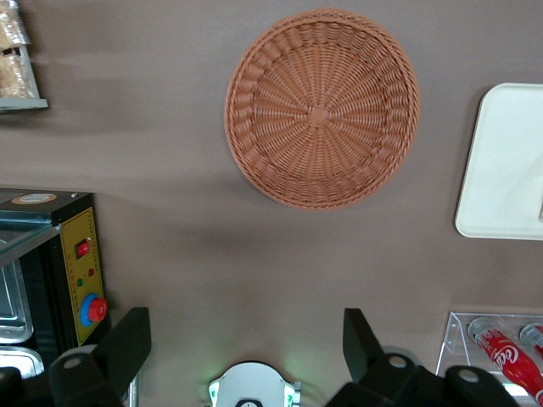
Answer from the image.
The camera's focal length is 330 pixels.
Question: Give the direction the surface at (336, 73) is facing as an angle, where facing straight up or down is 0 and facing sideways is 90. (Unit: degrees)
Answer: 3

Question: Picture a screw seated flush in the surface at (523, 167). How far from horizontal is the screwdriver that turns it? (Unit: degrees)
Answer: 90

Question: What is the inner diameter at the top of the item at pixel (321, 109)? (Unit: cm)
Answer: 27.5

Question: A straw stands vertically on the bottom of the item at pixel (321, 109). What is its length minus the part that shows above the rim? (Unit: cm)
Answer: 4.9

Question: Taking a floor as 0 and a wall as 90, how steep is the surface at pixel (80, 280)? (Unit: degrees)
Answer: 89

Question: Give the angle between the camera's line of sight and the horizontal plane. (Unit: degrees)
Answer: 73

